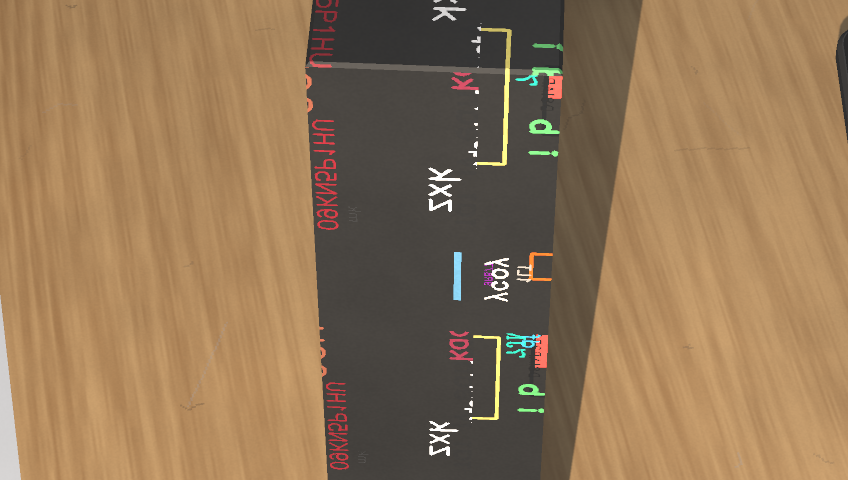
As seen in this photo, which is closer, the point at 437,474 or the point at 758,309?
the point at 437,474

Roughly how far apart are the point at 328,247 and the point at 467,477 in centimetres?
9.0

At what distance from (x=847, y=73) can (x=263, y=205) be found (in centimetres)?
20.6

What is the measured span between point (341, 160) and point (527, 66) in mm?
47

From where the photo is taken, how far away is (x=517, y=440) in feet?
2.022

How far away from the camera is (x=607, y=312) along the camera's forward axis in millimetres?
850

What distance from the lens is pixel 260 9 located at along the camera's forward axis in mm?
937

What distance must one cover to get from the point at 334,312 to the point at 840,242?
12.84 inches

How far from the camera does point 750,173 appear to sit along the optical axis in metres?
0.887

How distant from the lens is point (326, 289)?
22.69 inches

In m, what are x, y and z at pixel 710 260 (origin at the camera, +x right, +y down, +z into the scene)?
(0.094, 0.007, 0.863)

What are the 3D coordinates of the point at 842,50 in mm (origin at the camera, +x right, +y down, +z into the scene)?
(145, -66, 913)

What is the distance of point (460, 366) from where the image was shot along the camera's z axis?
595 mm

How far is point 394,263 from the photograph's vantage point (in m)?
0.568

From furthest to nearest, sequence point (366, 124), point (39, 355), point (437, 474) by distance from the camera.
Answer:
point (39, 355) → point (437, 474) → point (366, 124)

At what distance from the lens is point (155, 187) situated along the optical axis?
88.4cm

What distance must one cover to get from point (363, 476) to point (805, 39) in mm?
355

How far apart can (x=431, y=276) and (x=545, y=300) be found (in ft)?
0.085

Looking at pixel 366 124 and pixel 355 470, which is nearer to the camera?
pixel 366 124

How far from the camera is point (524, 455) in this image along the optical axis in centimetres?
62.1

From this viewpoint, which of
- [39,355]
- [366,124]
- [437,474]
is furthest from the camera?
[39,355]

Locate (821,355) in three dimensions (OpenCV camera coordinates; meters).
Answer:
(0.127, 0.037, 0.838)
